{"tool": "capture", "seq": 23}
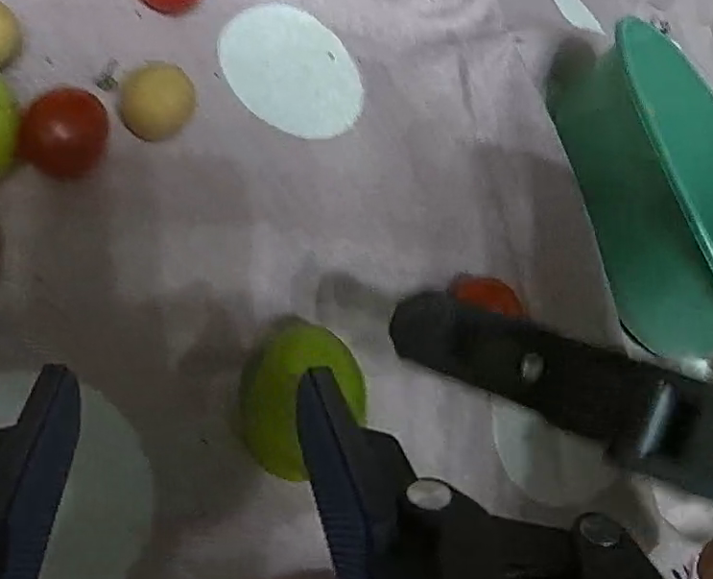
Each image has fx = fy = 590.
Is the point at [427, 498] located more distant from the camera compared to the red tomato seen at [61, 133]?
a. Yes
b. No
b
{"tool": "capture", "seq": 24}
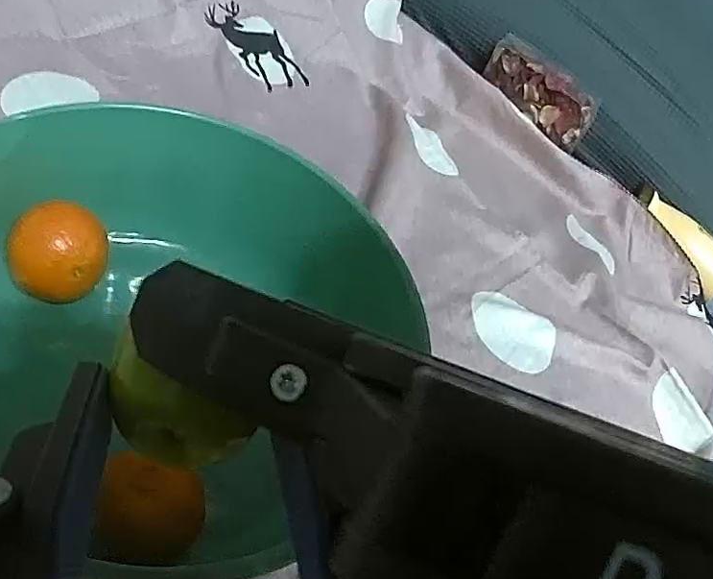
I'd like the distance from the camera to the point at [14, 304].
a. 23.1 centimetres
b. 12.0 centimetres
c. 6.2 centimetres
a
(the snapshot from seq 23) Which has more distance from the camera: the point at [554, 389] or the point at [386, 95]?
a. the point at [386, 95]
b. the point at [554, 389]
a
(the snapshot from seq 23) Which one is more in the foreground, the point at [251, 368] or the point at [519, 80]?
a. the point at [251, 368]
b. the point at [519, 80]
a
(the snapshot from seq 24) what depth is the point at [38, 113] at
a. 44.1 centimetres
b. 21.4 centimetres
b
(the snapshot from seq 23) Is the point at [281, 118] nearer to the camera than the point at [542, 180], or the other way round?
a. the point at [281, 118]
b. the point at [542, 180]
a
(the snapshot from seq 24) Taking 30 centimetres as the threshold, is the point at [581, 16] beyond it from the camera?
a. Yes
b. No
a
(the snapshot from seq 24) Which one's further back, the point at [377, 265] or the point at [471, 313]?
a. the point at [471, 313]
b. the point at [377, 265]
a
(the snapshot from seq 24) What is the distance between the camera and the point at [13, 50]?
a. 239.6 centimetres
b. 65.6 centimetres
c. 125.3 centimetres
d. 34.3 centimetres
d
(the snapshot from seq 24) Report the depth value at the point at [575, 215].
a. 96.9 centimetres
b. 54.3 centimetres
b
